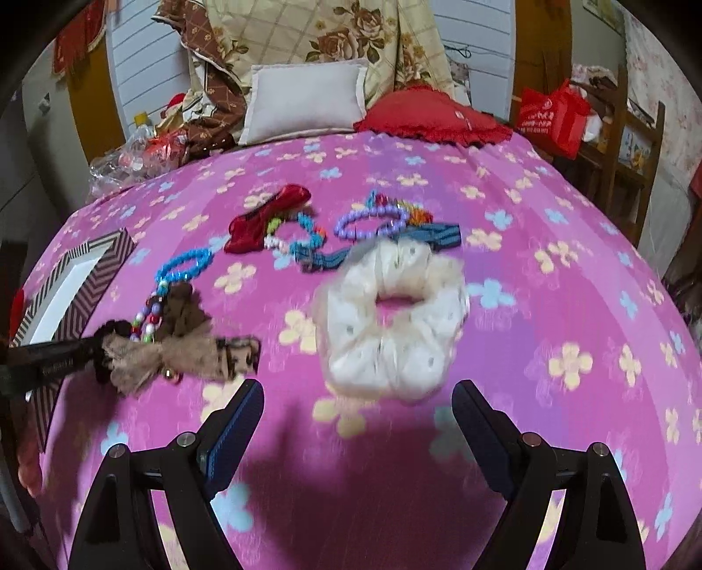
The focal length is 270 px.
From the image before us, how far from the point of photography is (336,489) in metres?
0.12

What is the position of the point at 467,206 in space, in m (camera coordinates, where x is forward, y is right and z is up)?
(0.303, 0.146, 0.133)

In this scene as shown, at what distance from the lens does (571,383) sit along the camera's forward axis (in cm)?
14.7

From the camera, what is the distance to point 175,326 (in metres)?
0.18

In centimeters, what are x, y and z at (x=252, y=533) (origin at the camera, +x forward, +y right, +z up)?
(10.5, -5.6, -12.4)

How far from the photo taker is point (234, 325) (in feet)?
0.66

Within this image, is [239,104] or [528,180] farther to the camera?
[239,104]

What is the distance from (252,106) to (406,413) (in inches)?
39.32

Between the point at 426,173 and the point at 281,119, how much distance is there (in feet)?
1.94

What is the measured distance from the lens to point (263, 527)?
0.354 ft

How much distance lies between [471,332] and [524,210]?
0.792 feet

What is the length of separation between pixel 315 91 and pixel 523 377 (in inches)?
36.77

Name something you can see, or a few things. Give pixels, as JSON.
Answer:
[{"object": "cream scrunchie", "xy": [391, 316]}, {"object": "red bag", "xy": [553, 114]}, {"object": "purple bracelet", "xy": [373, 219]}, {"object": "blue striped band", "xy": [437, 235]}]

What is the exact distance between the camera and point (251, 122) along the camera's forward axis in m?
0.68

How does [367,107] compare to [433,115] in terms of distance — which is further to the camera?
[367,107]

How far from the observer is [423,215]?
0.27m

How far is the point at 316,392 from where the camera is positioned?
163 millimetres

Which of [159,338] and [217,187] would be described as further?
[217,187]
